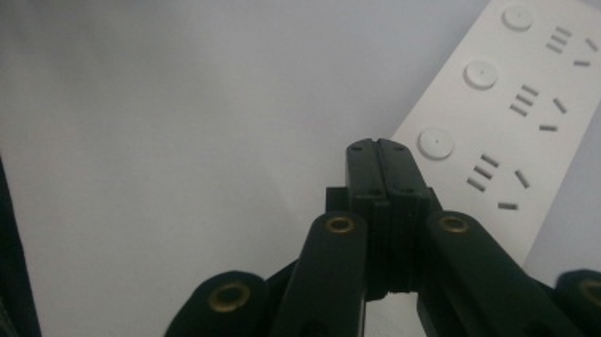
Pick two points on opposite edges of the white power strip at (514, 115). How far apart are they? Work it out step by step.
Real span ≈ 6.7 cm
Edge pixels: (435, 78), (577, 146)
Span in pixels = sqrt((577 - 435)^2 + (146 - 78)^2) = 157 px
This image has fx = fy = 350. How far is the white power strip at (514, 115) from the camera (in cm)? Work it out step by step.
Depth = focal length * real span / span in pixels = 350 * 6.7 / 157 = 14.9 cm
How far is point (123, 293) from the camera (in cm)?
14.9
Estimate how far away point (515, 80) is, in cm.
16.2
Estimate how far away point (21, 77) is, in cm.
19.1
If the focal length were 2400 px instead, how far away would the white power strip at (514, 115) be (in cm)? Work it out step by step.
Depth = focal length * real span / span in pixels = 2400 * 6.7 / 157 = 102.4 cm
